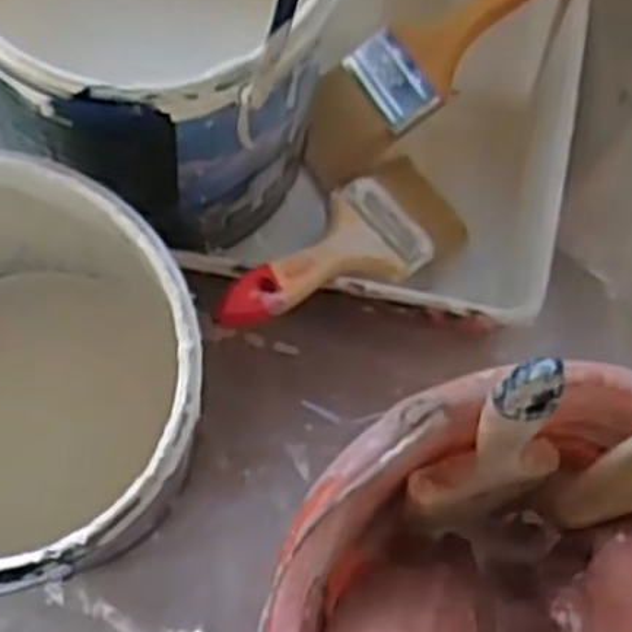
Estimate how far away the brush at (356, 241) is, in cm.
58.8
